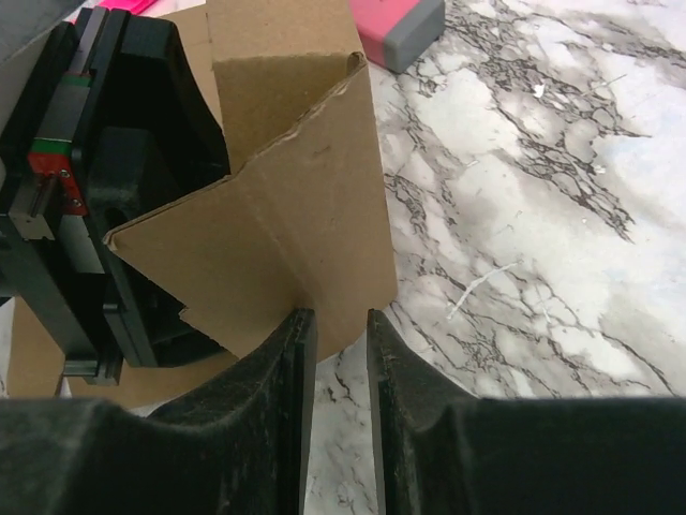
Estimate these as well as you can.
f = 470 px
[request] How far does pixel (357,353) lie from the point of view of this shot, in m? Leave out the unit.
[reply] 0.202
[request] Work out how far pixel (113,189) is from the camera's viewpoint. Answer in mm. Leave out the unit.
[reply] 99
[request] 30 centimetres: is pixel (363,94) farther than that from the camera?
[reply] nope
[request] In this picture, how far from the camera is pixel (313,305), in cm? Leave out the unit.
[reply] 15.1
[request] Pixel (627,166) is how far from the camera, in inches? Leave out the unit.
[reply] 8.5
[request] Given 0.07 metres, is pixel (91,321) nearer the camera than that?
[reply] nope
